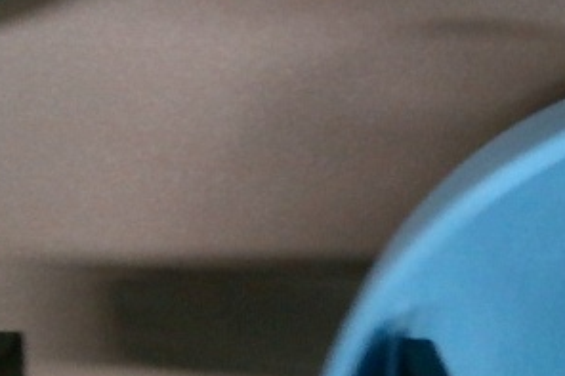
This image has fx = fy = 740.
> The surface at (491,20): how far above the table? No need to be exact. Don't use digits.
zero centimetres
